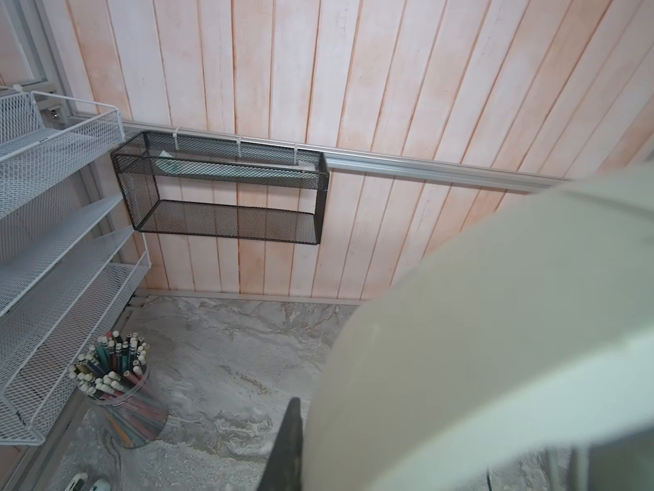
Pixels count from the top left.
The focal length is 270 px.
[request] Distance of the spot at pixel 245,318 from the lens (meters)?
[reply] Looks like 0.67 m.
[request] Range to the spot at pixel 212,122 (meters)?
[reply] 0.52 m or so.
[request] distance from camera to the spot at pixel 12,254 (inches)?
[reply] Estimated at 15 in.
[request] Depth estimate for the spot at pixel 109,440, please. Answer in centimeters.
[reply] About 44 cm.
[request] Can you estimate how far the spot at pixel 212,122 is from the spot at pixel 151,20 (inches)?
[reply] Around 6 in, point to point.
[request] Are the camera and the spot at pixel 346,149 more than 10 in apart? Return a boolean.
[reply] True
